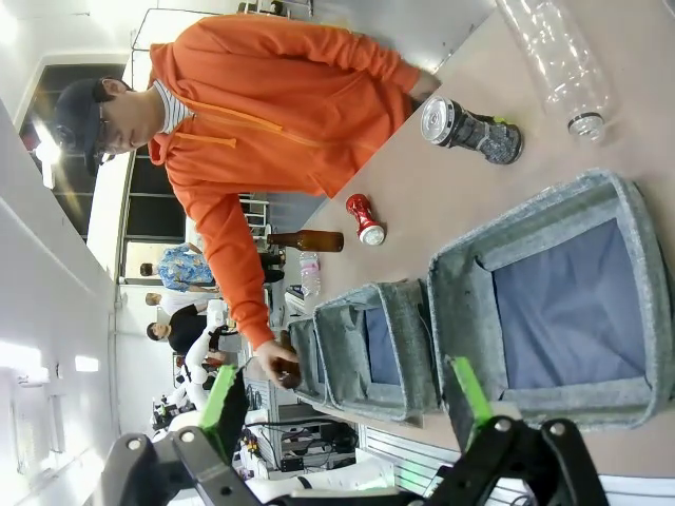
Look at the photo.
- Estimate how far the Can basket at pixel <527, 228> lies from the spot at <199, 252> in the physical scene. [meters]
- about 4.38 meters
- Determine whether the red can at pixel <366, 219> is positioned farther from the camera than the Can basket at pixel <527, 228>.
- yes
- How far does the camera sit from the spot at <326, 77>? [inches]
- about 30 inches
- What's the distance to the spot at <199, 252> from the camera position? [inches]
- about 171 inches
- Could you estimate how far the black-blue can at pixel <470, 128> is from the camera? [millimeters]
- about 406 millimeters
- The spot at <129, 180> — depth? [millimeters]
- about 5657 millimeters
